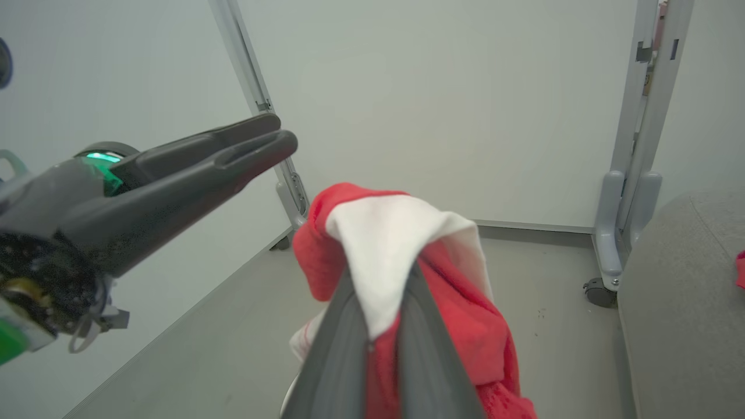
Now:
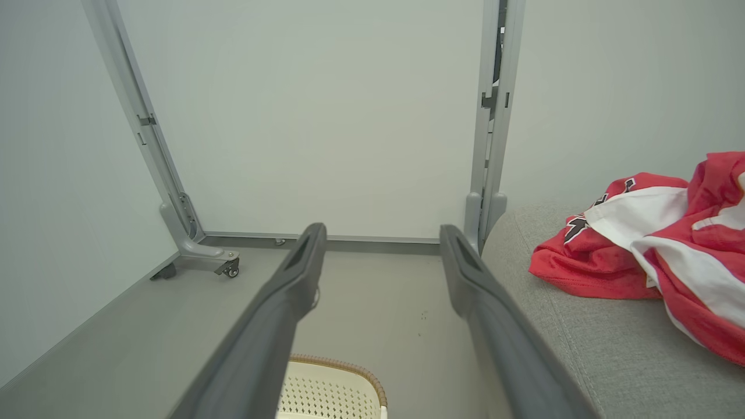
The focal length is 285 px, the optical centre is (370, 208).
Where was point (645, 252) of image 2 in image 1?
out of view
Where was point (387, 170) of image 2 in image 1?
[502, 145]
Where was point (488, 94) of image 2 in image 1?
[646, 44]
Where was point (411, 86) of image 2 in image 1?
[539, 43]
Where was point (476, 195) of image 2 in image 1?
[618, 175]
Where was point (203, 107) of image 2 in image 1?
[311, 90]
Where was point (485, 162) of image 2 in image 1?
[633, 134]
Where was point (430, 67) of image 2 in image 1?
[566, 17]
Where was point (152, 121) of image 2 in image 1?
[268, 106]
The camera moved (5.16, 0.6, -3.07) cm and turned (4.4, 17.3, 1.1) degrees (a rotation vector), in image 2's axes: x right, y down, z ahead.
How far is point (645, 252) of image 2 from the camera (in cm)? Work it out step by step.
In image 1: out of view, so can't triangulate
Depth ≈ 24.8 cm
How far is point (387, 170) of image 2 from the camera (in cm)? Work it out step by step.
In image 1: (502, 145)
Lens distortion: small
Corrected for the turn = (502, 145) rotated by (-4.4, -17.3, -1.1) degrees = (406, 171)
Parallax in x = 406 − 387 = 19 px
Pixels from centre = 406 − 370 = 36 px
Depth = (focal length × move right − pixels from centre × move ahead) ÷ parallax = (285 × 5.16 − 36 × (-3.07)) ÷ 19 = (1470.6 − (-110.52)) ÷ 19 = 1581.12 ÷ 19 = 83.2 cm
